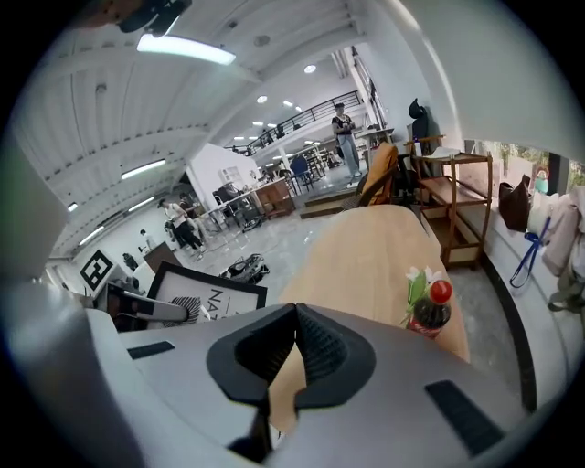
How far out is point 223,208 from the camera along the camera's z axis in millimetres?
4016

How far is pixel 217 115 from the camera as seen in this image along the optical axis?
7.911 ft

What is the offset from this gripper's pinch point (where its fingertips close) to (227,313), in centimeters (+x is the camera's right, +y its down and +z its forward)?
(-10.4, 7.4, 9.2)

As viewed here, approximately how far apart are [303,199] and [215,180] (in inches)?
135.96

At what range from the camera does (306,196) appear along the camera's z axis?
2887mm

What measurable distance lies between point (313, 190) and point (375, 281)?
302.4cm

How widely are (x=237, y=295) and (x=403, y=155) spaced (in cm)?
147.7

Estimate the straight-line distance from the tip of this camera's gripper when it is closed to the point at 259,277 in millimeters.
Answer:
1384

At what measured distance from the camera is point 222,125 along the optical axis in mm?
2673

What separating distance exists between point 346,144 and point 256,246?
2.669m

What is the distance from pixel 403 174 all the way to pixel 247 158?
545.1cm

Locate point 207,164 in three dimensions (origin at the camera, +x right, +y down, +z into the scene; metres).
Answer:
(-2.970, -2.443, 3.926)

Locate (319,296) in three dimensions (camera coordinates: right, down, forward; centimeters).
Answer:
(7.3, 18.0, 39.2)

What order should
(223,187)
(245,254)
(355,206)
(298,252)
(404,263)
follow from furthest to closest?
(223,187), (245,254), (298,252), (355,206), (404,263)

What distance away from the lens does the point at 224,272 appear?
4.884 feet

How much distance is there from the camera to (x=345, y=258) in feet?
1.628

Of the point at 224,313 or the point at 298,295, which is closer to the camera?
the point at 224,313

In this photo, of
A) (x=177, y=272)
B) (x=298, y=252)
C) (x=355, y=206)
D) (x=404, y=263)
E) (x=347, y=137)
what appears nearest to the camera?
(x=177, y=272)

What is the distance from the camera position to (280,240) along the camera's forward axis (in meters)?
2.017

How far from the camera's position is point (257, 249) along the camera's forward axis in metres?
2.069

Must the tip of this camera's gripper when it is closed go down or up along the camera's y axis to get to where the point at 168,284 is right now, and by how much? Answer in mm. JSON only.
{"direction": "down", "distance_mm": 33}

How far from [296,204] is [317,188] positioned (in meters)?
0.628

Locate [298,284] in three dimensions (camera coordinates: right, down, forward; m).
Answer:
(0.013, 0.170, 0.469)

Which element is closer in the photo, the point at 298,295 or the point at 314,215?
the point at 298,295

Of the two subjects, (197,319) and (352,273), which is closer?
(197,319)

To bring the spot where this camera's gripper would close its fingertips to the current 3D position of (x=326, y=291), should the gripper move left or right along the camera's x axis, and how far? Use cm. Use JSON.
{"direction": "right", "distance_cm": 10.4}

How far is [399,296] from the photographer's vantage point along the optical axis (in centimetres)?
28.5
